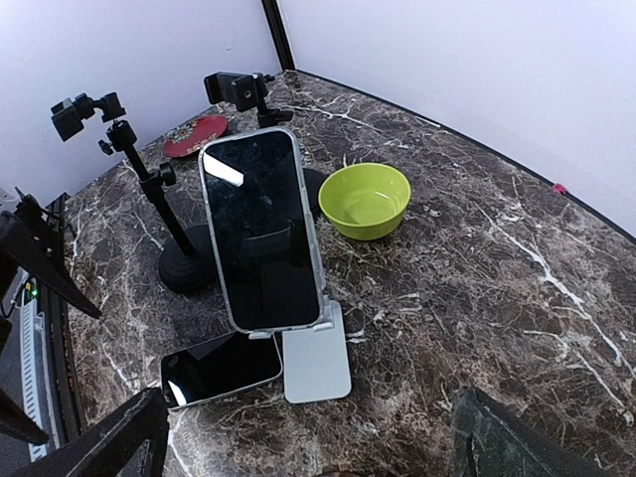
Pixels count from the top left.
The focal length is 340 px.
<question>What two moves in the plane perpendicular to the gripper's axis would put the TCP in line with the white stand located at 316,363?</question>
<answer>7 mm to the right, 167 mm down</answer>
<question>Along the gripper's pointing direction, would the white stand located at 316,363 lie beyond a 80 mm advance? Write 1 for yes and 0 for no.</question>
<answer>1</answer>
